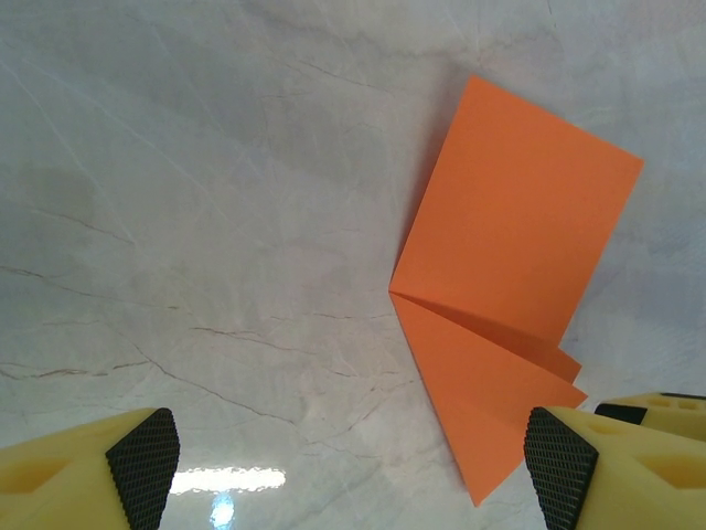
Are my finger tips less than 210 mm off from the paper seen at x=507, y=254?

Yes

